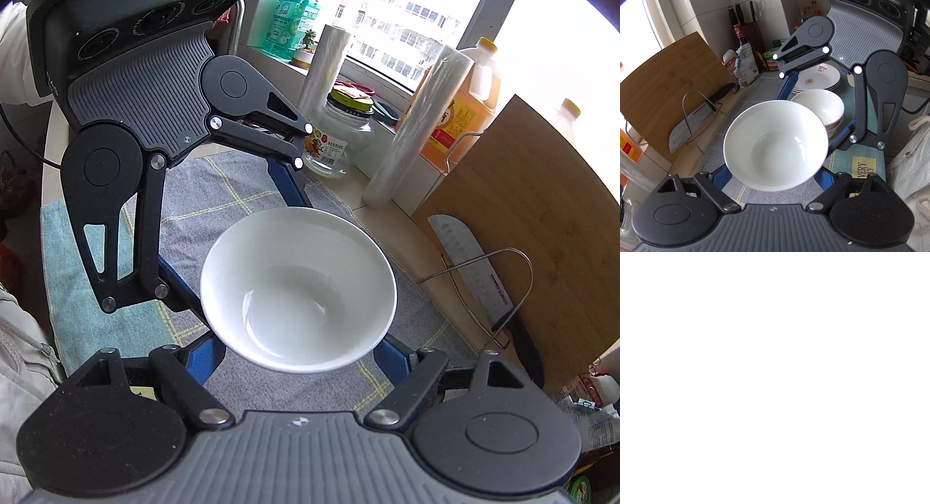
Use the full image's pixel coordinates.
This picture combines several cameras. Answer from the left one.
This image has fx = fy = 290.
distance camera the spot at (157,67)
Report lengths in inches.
It's roughly 4.1 inches from the lens.

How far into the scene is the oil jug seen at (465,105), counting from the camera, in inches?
Around 13.4 inches.

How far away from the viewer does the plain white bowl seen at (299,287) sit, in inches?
6.8 inches, roughly.

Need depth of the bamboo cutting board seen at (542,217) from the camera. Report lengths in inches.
Roughly 10.4 inches.

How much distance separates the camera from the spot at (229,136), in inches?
It's roughly 5.6 inches from the lens.

